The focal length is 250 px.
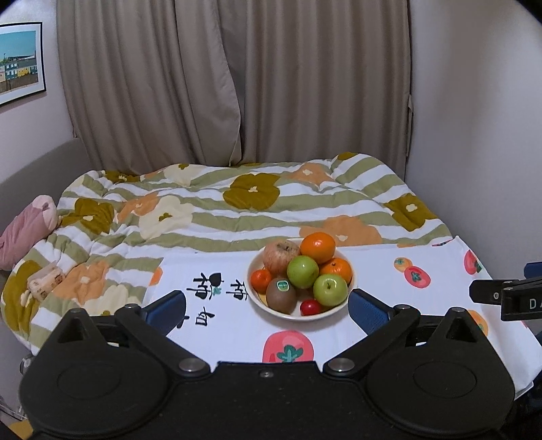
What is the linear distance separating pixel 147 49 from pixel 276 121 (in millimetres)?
866

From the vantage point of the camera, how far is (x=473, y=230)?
828mm

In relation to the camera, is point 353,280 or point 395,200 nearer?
point 353,280

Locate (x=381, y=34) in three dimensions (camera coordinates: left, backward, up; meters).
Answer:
(-0.634, -0.947, 1.102)

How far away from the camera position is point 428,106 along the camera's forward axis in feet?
3.34

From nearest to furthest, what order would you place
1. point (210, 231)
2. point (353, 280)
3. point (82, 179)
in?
point (353, 280) → point (210, 231) → point (82, 179)

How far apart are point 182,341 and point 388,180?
1081 millimetres

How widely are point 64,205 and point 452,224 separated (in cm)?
192.8

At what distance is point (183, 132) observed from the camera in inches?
52.37

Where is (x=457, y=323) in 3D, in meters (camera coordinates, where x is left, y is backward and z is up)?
(-0.076, -0.075, -0.035)

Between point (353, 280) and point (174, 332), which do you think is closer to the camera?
point (174, 332)

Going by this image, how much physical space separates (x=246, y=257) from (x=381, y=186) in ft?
2.76

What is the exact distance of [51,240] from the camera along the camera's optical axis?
30.15 inches

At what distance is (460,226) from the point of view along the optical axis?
3.021 ft

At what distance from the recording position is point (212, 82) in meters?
1.06

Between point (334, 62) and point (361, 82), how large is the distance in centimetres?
19.9

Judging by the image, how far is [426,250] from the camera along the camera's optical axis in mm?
495

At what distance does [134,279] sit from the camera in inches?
29.46

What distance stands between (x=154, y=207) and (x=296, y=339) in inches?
36.49

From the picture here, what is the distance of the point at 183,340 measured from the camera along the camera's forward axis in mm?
363

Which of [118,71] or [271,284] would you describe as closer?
[271,284]

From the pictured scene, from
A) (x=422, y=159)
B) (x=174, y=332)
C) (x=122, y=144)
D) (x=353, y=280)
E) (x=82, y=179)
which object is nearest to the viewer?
(x=174, y=332)

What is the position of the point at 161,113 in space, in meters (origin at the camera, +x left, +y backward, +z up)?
(0.591, -1.219, 0.682)
